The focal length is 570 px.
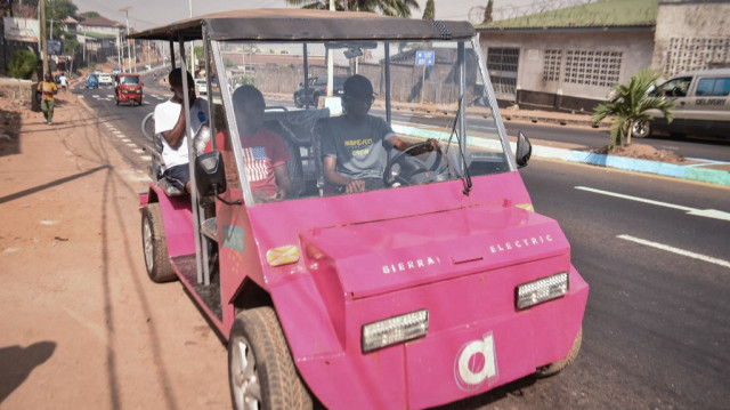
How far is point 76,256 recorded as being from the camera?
6211 millimetres

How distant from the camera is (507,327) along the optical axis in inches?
107

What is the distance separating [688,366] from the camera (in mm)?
3787

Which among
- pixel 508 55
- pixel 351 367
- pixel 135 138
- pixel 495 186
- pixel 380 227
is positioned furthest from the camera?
pixel 508 55

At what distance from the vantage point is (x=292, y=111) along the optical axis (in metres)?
3.68

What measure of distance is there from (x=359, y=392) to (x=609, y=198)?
7691mm

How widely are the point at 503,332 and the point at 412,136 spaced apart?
162 centimetres

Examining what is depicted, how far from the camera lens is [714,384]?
11.7 ft

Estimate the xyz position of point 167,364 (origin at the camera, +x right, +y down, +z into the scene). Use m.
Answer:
(-1.33, 1.07, 3.82)

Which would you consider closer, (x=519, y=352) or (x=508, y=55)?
(x=519, y=352)

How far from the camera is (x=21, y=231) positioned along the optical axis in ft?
23.2

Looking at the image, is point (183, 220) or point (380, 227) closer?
point (380, 227)

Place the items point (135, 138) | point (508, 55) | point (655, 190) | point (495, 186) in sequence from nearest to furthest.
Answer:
point (495, 186), point (655, 190), point (135, 138), point (508, 55)

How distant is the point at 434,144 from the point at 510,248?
1143 millimetres

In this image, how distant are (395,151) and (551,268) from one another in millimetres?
1346

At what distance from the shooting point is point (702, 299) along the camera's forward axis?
16.0 feet

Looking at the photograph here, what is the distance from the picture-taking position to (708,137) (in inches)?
668

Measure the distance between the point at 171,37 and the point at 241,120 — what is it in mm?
1947

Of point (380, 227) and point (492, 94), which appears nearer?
point (380, 227)

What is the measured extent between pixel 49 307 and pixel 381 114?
10.7ft

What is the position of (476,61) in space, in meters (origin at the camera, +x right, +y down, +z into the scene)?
(0.74, -0.95, 3.76)

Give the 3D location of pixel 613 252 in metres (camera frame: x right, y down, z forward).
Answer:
(2.70, 0.52, 6.19)

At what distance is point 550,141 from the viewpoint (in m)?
17.3
